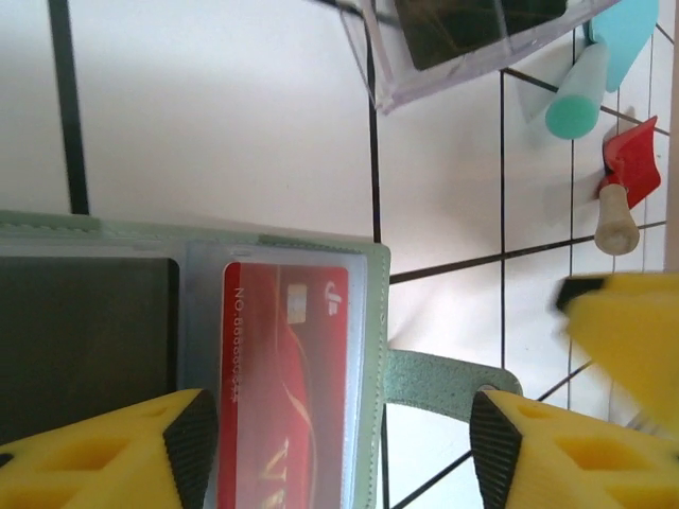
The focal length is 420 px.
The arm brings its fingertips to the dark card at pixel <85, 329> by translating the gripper 58 mm to the left, 17 mm up and 7 mm forward.
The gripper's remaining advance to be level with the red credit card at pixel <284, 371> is 27 mm.
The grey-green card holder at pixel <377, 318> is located 67 mm from the end effector's fingertips.
